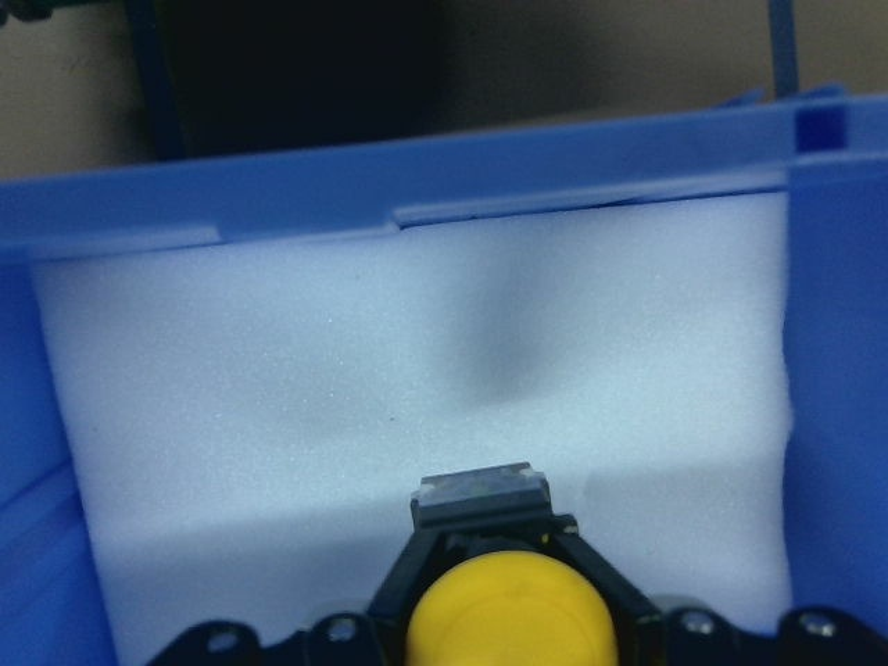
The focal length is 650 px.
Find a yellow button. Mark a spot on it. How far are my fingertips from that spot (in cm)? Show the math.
Where the fingertips would meet: pixel (494, 565), depth ≈ 16.0 cm
Yellow button: pixel (514, 607), depth ≈ 11.4 cm
Ahead = object depth - fingertip depth = 11.4 - 16.0 = -4.6 cm
Right of the fingertips ≈ 0.0 cm
Down from the fingertips ≈ -0.9 cm
Total distance = √(ahead² + right² + down²) = √((-4.6)² + 0.0² + (-0.9)²) = 4.7 cm
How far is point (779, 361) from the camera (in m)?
0.24
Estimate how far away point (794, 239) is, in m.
0.23
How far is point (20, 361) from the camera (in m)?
0.21
